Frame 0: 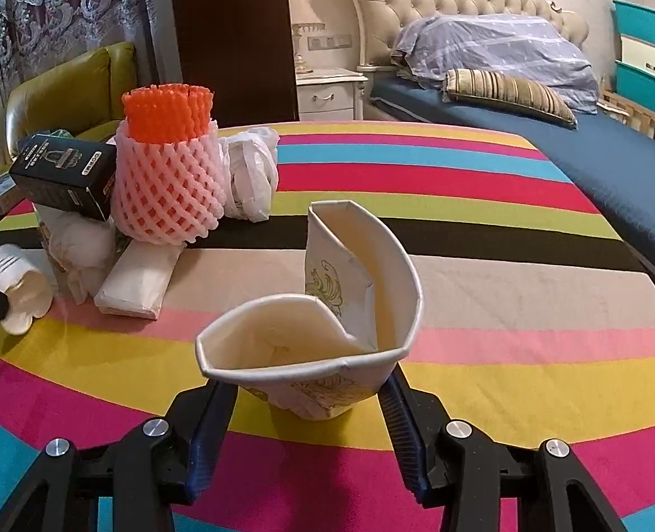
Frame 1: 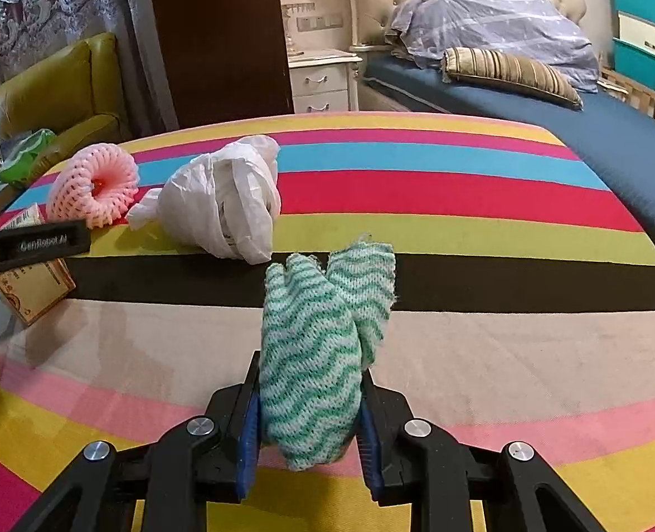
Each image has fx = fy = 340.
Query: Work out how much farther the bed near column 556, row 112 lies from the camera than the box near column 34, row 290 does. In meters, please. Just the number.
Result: 0.707
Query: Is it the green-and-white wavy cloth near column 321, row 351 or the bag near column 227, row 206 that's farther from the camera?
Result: bag
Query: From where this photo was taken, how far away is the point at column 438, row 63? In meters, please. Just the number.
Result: 1.267
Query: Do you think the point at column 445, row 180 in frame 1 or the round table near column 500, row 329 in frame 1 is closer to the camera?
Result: round table near column 500, row 329 in frame 1
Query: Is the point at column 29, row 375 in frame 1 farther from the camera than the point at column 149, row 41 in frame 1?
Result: No
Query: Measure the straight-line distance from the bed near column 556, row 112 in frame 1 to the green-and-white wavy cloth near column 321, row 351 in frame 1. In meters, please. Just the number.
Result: 1.235
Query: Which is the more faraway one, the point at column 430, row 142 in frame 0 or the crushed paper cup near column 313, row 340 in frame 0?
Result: point at column 430, row 142 in frame 0
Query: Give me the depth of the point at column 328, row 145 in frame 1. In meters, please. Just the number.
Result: 0.332
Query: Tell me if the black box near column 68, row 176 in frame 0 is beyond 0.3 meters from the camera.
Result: No
